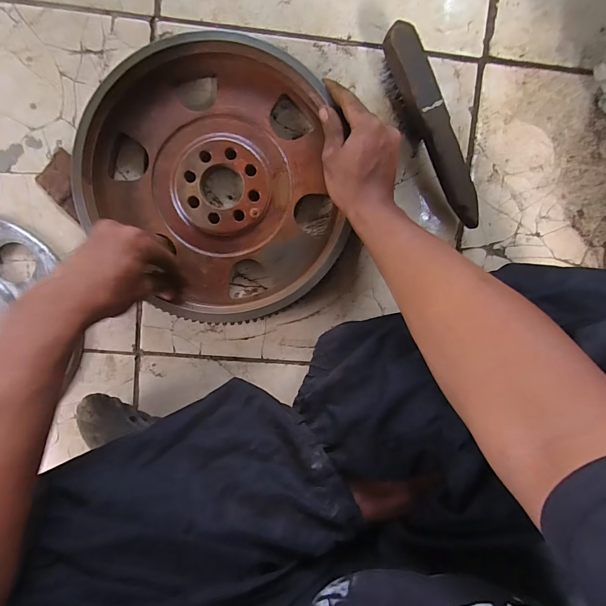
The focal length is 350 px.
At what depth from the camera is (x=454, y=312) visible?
0.829 ft

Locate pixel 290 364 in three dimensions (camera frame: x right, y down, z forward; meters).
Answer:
(-0.017, 0.082, 0.472)

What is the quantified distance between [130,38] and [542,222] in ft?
1.839

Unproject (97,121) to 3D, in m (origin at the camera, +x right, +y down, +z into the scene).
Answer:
(-0.220, -0.194, 0.380)

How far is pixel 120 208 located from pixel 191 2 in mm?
257

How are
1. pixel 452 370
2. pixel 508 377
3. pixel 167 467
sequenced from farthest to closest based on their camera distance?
pixel 167 467
pixel 452 370
pixel 508 377

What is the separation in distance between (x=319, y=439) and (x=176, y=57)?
1.456 ft

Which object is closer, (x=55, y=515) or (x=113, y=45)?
(x=55, y=515)

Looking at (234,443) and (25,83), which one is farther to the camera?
(25,83)

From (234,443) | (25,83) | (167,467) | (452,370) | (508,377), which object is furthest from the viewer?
(25,83)

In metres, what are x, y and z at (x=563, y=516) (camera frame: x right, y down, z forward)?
(0.129, 0.106, 0.176)

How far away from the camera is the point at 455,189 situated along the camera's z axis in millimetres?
422

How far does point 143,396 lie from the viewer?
0.465 m

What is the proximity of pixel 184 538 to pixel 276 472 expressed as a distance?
0.099 meters

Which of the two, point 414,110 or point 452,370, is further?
point 414,110

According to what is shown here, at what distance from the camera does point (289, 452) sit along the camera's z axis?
0.373 meters

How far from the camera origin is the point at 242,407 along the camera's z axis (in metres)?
0.390

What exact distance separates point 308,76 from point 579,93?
0.352 m

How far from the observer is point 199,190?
41.8 centimetres

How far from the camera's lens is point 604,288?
264 millimetres

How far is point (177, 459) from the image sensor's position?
33.4 cm

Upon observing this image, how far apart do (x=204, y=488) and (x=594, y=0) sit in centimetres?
71.5

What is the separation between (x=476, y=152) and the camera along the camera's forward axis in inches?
17.99
